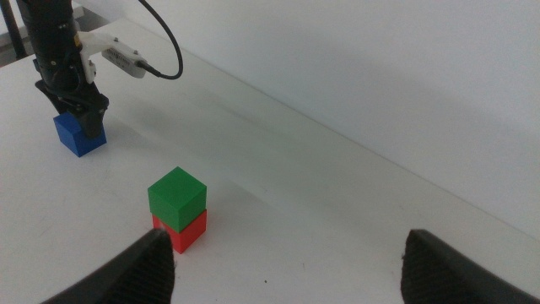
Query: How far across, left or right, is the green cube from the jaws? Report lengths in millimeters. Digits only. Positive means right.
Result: -118
